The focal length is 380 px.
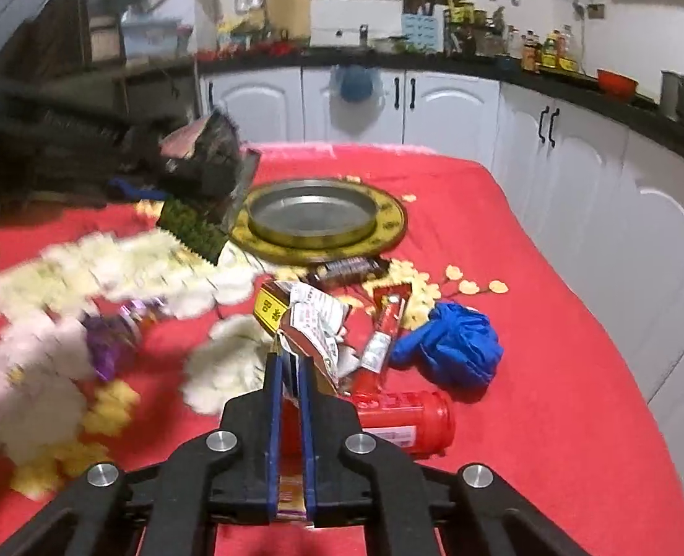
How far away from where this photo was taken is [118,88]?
1293 millimetres

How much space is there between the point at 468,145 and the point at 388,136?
0.350m

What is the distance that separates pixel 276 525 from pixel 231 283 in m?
0.198

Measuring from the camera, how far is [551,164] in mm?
1051

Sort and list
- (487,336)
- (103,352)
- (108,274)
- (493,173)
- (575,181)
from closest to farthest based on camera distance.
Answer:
(103,352) < (487,336) < (108,274) < (575,181) < (493,173)

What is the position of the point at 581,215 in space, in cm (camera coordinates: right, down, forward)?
(68.3, -16.9, 90.9)

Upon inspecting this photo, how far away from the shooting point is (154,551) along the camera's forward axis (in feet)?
0.145

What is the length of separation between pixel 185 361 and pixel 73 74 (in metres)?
0.829

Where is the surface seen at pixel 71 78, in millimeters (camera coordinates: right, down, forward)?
(-601, -464, 616)

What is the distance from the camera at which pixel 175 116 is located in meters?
1.407

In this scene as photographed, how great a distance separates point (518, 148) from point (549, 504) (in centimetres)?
138.9

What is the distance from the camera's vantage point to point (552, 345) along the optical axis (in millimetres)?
256

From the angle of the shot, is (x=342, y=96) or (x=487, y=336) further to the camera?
(x=342, y=96)

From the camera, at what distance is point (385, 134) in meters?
1.488

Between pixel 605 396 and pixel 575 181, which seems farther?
pixel 575 181

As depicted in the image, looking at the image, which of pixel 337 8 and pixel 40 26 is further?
pixel 337 8

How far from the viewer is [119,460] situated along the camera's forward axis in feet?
0.548

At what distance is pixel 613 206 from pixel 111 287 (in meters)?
1.011

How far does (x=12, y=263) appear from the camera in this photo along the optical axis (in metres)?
0.318

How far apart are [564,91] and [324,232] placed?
1.034 meters

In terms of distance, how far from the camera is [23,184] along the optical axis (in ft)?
0.341

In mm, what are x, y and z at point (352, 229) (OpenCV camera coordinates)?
(10, -46, 358)

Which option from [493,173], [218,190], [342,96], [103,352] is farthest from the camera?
[493,173]
